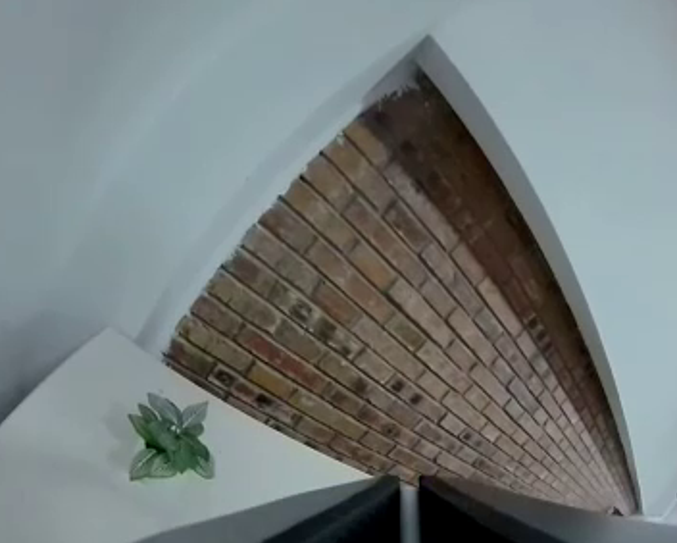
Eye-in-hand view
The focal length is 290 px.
Measured in 3D, the distance from the surface at (527, 330) to the surface at (541, 434) is 555 millimetres.
Measured in 3D, the distance from the surface at (637, 480) to the surface at (626, 122) is 2681 millimetres.
Measured in 3D, the distance from the surface at (295, 87) to the surface at (631, 185) is 783 millimetres.
Of the two, the surface at (295, 87) and the surface at (472, 411), the farther is the surface at (472, 411).
By my estimate, the surface at (527, 330) is 733 millimetres from the camera.
